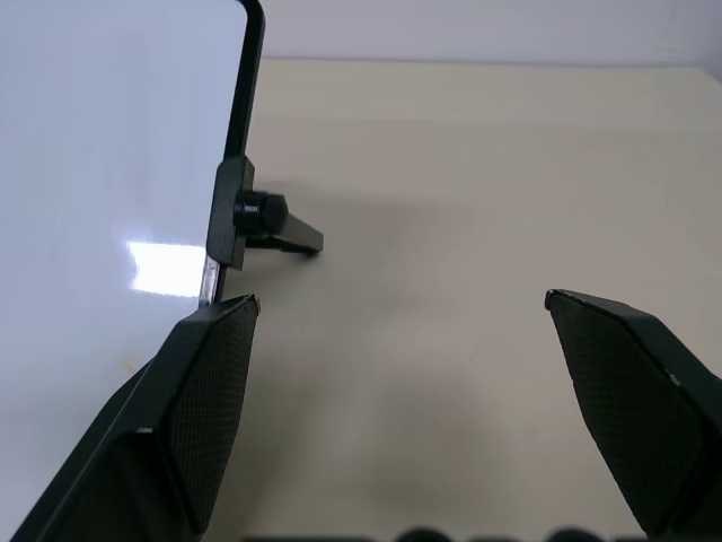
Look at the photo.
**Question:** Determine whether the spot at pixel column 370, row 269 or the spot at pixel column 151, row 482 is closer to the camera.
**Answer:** The spot at pixel column 151, row 482.

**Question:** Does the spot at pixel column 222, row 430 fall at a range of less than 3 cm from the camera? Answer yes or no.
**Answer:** No.

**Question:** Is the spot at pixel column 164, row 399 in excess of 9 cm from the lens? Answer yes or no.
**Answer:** No.

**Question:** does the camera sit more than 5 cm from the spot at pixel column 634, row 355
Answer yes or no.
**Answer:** Yes.

